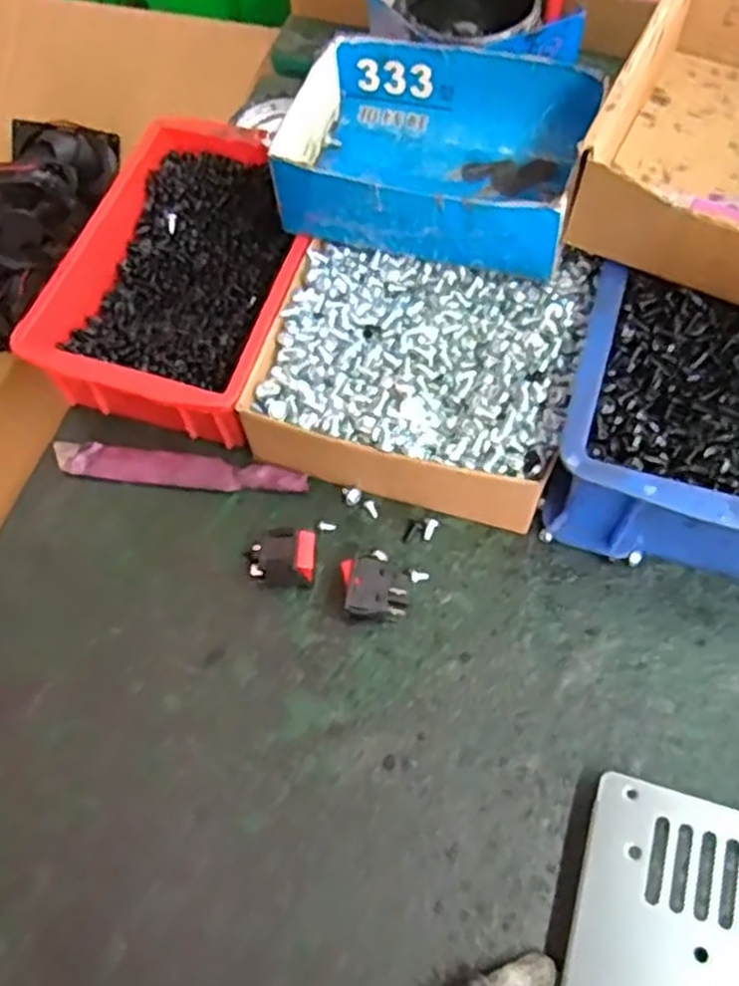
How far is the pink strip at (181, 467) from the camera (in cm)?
44.9
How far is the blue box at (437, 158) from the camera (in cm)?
43.9
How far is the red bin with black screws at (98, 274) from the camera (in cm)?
47.6
